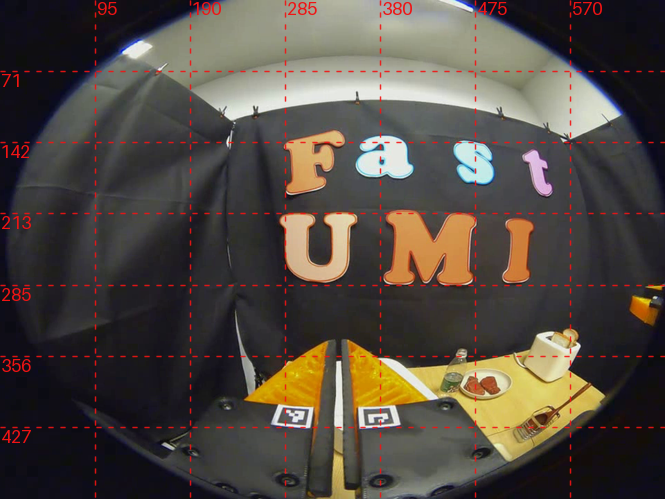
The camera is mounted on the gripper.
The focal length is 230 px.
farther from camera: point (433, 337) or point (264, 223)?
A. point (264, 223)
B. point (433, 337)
A
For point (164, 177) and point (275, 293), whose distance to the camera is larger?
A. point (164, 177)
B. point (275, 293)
B
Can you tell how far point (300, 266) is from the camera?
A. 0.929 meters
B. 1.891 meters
A
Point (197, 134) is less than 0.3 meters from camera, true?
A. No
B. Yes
A
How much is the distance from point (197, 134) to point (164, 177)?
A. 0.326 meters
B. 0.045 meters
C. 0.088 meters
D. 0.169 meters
A
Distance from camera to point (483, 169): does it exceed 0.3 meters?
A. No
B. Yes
B
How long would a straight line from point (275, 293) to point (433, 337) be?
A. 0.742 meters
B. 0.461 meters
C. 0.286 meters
A
